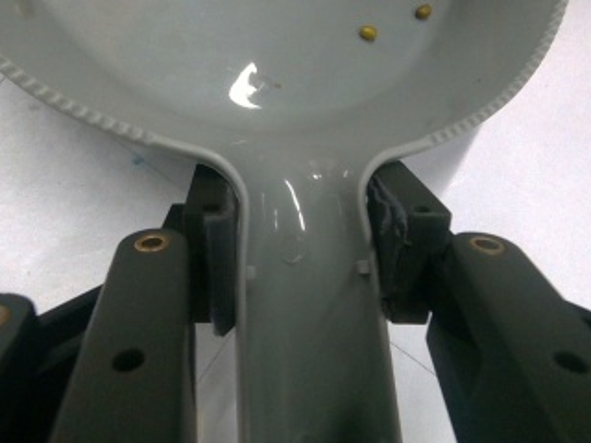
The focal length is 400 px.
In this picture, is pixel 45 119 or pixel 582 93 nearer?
pixel 45 119

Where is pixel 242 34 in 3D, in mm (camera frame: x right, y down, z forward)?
(-15, -54, 113)

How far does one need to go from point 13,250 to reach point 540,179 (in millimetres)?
162

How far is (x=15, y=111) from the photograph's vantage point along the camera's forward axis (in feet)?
0.340

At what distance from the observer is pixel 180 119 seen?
0.103m

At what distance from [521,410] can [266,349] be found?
0.147ft

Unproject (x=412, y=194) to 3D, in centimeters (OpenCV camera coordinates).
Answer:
(2.4, -0.6, 8.5)

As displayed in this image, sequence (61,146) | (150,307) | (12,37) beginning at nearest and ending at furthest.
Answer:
1. (150,307)
2. (12,37)
3. (61,146)

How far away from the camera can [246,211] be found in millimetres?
88

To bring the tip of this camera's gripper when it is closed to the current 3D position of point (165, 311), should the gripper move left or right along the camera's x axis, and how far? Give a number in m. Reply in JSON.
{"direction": "left", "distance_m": 0.017}

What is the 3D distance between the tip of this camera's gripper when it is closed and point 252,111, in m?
0.027

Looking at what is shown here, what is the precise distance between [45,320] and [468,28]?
5.20 inches

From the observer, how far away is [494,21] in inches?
4.64

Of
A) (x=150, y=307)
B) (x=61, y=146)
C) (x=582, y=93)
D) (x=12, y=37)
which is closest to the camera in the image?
(x=150, y=307)

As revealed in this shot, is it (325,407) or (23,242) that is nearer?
(325,407)

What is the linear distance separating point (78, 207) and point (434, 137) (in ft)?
0.305

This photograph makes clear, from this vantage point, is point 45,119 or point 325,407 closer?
point 325,407

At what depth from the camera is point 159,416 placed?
1.75 inches

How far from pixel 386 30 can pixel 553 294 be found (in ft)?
0.302

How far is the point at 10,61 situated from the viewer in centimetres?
7.7

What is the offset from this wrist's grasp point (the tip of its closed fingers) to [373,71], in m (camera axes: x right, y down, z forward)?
(0.025, -0.040, 0.013)

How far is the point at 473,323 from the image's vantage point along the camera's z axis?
2.64 inches

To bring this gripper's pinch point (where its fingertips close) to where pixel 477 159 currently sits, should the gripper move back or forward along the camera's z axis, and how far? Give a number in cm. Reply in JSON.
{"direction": "forward", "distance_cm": 2.7}

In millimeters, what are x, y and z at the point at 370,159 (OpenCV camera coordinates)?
(18, -15, 96)

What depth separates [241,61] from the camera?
112 millimetres

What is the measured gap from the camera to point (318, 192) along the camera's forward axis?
0.305ft
